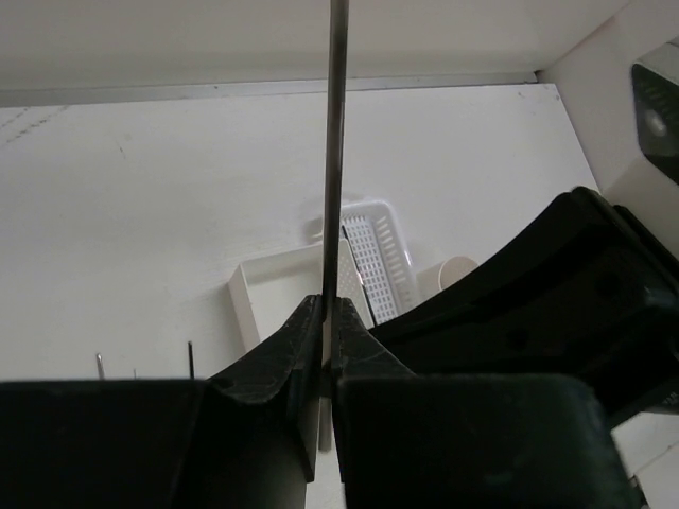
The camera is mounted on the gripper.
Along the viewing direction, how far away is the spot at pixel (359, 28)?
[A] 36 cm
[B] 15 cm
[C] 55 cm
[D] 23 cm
C
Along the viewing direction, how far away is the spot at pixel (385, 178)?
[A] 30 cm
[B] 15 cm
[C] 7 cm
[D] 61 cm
D
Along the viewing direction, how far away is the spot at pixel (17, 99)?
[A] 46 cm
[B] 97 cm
A
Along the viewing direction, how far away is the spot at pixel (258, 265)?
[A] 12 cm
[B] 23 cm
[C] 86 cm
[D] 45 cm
D
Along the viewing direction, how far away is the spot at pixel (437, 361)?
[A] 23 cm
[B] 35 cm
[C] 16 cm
C
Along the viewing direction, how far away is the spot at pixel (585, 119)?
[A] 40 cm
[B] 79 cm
B
